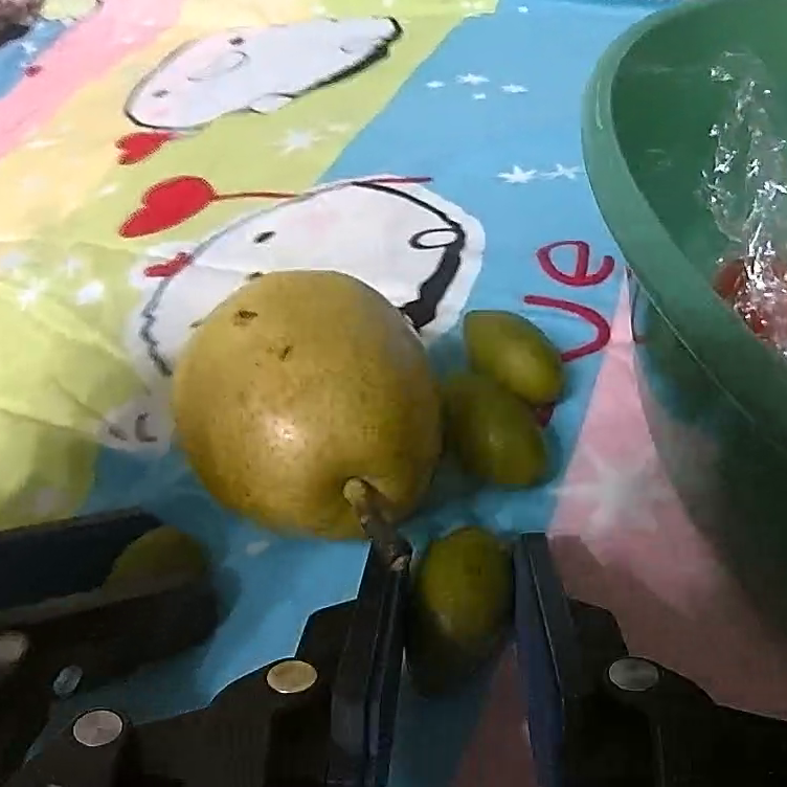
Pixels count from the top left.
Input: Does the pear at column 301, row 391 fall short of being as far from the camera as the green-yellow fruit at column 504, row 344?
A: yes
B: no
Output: A
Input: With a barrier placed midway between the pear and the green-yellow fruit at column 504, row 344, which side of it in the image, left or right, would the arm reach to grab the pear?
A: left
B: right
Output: A
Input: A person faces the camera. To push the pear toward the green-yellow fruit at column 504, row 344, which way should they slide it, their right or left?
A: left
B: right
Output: A
